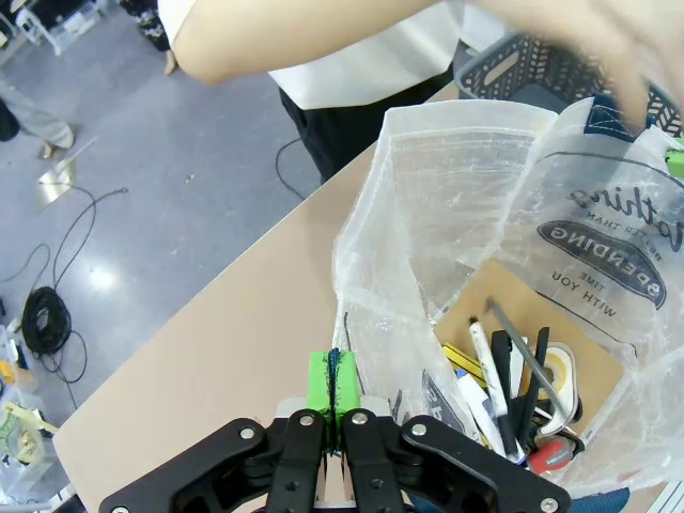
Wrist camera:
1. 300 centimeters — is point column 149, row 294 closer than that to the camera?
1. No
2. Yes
2
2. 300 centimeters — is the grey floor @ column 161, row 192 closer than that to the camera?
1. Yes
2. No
1
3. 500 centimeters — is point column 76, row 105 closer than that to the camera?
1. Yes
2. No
1
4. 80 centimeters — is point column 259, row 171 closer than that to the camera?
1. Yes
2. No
2
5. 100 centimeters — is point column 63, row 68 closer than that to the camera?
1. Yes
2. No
2
